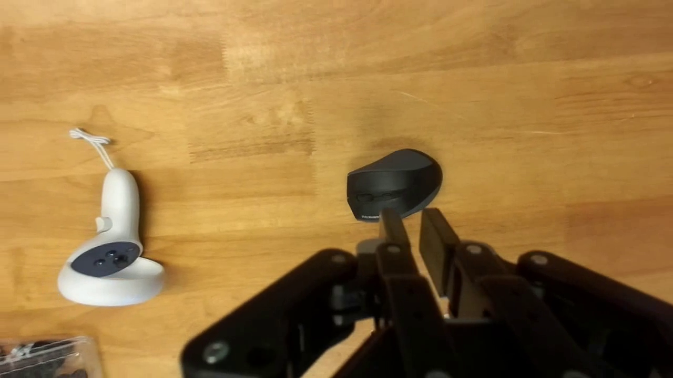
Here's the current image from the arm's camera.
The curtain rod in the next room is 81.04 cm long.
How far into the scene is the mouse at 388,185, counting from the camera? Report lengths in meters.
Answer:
0.392 metres
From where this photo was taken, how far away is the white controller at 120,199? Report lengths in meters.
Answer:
0.402 metres
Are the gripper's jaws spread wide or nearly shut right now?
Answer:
Nearly closed
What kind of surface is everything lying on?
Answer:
The things are lying on a light brown wooden surface.
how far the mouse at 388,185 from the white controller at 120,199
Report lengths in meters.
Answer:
0.278 metres
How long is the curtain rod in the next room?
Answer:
The curtain rod in the next room is 81.04 cm long.
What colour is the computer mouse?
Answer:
The computer mouse is black.
